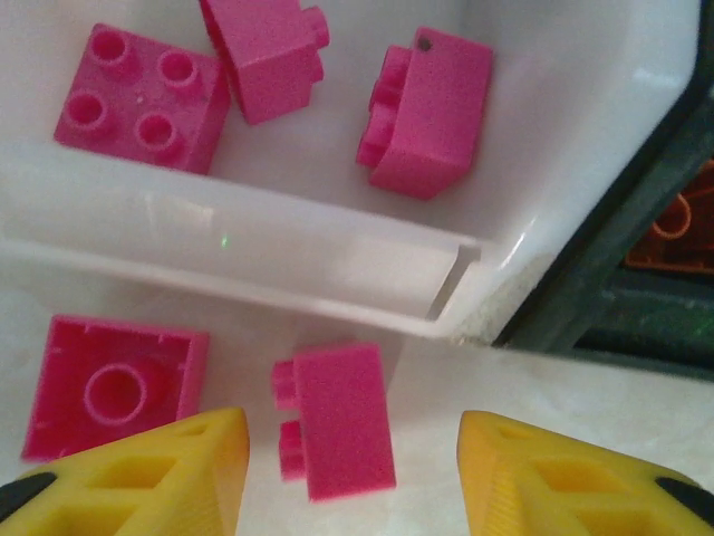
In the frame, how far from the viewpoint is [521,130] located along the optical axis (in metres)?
0.084

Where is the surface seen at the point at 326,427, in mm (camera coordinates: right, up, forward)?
(-5, -33, 94)

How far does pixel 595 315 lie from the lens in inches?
3.65

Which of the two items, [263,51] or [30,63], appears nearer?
[263,51]

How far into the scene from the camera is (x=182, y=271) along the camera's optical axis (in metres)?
0.092

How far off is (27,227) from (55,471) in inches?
1.90

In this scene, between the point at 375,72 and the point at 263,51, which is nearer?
the point at 263,51

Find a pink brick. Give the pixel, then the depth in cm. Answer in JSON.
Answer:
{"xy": [335, 436], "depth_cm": 9.4}

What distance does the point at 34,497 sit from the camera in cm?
5.8

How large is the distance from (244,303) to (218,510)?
60 millimetres

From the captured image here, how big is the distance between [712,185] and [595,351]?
0.206ft

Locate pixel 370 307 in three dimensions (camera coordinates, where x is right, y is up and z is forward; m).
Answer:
(0.005, -0.008, 0.096)

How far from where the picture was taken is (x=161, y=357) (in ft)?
0.346

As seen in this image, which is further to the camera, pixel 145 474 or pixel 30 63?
pixel 30 63

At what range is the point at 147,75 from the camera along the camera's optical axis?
0.104 meters

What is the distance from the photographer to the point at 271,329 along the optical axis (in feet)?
0.409

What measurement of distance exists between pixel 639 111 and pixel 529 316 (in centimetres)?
4.5

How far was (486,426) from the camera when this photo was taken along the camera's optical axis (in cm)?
8.2
